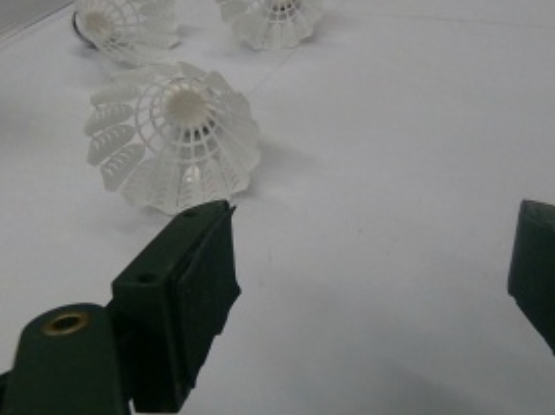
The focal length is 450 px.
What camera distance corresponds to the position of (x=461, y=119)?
7.74 inches

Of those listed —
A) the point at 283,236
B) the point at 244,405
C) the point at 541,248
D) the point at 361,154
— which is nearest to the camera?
the point at 541,248

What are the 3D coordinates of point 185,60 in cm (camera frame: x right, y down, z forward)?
(-5.8, -9.4, 29.8)

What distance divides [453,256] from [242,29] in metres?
0.20

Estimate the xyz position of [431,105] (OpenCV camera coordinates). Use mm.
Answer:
(75, -50, 209)

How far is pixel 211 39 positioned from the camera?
0.31m

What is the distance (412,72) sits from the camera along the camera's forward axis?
0.23 meters

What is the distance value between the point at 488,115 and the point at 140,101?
15.0 centimetres

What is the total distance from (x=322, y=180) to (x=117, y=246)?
8.8 cm

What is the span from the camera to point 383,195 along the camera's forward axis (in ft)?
0.57

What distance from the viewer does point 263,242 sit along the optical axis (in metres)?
0.17

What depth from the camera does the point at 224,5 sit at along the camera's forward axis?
272 millimetres

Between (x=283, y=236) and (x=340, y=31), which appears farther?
(x=340, y=31)

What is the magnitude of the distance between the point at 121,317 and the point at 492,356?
0.10 m

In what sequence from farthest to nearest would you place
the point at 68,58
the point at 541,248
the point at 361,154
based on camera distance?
the point at 68,58
the point at 361,154
the point at 541,248

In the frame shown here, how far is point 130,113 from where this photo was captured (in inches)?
7.11

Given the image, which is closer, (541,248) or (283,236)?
(541,248)

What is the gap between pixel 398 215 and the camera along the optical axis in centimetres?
16.6

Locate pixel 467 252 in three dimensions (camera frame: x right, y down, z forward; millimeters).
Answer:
(66, 16, 147)

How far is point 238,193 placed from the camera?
196 millimetres

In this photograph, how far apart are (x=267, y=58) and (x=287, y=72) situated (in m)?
0.03

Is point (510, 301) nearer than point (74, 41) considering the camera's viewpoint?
Yes

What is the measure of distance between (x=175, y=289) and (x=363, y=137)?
0.15 metres
